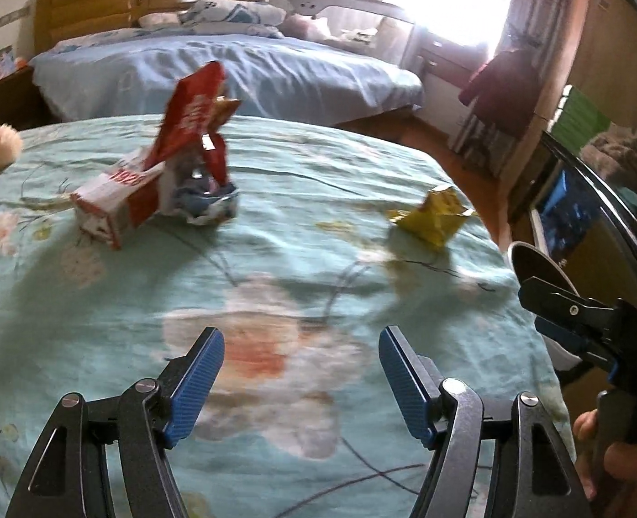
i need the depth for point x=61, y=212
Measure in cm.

Around 15.6 cm

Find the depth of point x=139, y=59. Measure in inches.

Around 13.2 in

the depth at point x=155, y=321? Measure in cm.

Around 13.3 cm

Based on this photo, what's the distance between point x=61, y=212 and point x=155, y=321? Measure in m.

Around 0.142 m

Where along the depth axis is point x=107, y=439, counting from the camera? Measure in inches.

Around 2.1 in

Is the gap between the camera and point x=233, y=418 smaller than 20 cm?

Yes

